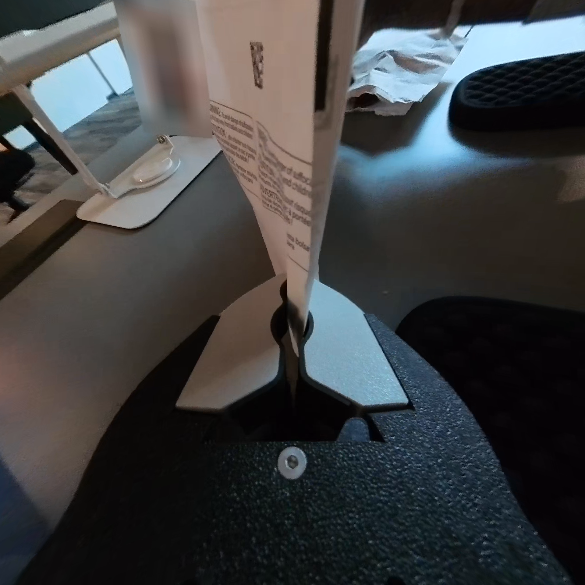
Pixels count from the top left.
Q1. Depth of the surface at <320, 350> from the viewer? Measure in inches. Digits only.
A1. 3.2

Q2. Depth of the surface at <477, 200> from the viewer? Measure in inches. Digits only.
A2. 8.2

Q3. Depth of the surface at <79, 252> from the viewer? Measure in inches. Digits only.
A3. 12.2

Q4. Depth of the surface at <487, 244> from the viewer? Measure in inches. Digits only.
A4. 7.2

Q5. Depth of the surface at <402, 216> from the viewer? Measure in inches. Digits only.
A5. 8.5

Q6. Depth of the surface at <41, 104> from the viewer? Measure in inches. Digits only.
A6. 126.0

Q7. How far are the surface at <320, 350> and the surface at <41, 104> from each other? Measure in inches. Digits only.
A7. 203.1

Q8. Tell me the distance from the viewpoint to the surface at <164, 369>. Measure in inches. Digits only.
A8. 2.9

